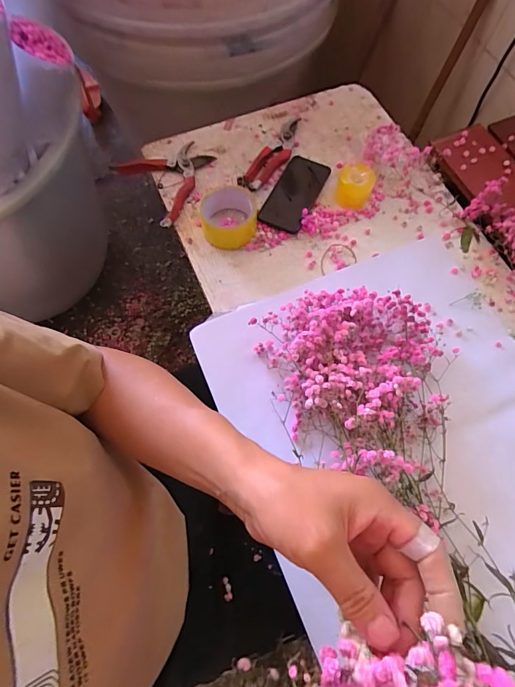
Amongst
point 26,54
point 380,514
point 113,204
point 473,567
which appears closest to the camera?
point 380,514

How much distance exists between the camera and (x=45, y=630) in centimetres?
22.5

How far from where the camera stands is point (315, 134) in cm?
74.2

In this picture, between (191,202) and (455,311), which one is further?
(191,202)

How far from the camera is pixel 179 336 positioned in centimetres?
125.5

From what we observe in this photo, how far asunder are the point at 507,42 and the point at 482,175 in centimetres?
34.7

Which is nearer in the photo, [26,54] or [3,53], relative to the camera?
[3,53]

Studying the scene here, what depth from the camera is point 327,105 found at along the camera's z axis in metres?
0.771

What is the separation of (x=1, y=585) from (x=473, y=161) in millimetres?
891

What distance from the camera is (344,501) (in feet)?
0.753

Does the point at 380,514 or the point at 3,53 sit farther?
the point at 3,53

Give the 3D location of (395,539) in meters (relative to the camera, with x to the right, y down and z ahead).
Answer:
(0.082, 0.117, 0.227)

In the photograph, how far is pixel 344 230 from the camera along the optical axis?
651mm

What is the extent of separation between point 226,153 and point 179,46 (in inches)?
12.36

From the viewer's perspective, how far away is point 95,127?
1720 mm

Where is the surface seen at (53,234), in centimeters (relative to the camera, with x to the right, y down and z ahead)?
(-68.4, -36.6, 127.7)

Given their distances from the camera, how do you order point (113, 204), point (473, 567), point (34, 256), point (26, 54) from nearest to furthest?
point (473, 567)
point (26, 54)
point (34, 256)
point (113, 204)

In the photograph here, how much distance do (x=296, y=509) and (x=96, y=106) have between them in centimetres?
201.3

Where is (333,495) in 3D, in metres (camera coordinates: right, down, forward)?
(0.046, 0.093, 0.232)

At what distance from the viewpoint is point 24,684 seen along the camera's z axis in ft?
0.663

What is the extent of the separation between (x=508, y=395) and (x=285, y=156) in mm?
538

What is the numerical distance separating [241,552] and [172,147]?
2.360 feet

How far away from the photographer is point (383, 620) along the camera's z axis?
0.681 feet
